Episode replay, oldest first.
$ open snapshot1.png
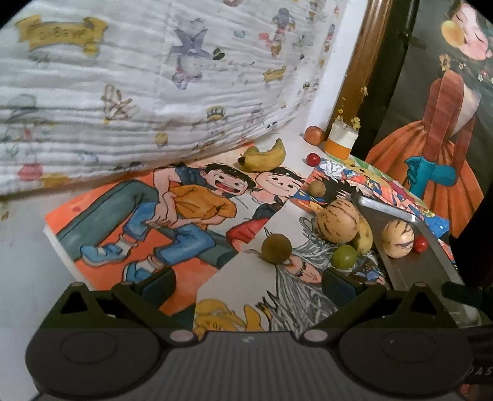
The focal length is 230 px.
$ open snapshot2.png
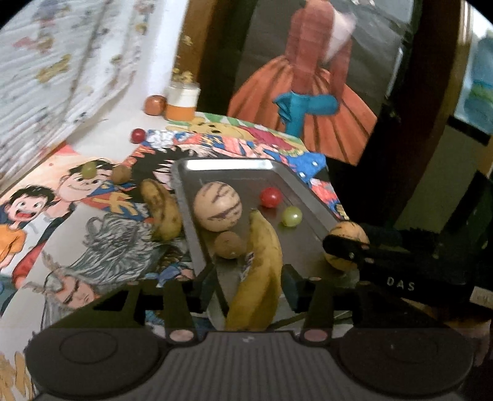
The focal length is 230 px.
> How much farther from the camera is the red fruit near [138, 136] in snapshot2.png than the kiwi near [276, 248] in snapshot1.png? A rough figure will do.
8 inches
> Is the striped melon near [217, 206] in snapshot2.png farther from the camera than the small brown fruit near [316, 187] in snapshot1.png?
No
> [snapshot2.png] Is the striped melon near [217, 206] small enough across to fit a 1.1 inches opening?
No
